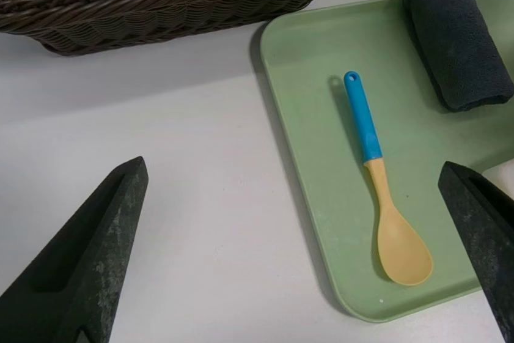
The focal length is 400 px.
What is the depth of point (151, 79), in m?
0.33
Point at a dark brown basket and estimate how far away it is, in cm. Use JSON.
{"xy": [89, 6], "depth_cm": 23.1}
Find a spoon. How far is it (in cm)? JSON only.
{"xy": [404, 255], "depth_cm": 31.0}
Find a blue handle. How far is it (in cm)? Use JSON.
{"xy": [361, 112], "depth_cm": 32.4}
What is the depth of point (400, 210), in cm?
32.6
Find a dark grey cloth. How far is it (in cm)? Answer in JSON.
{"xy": [459, 52], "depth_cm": 32.2}
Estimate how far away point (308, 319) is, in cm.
29.8
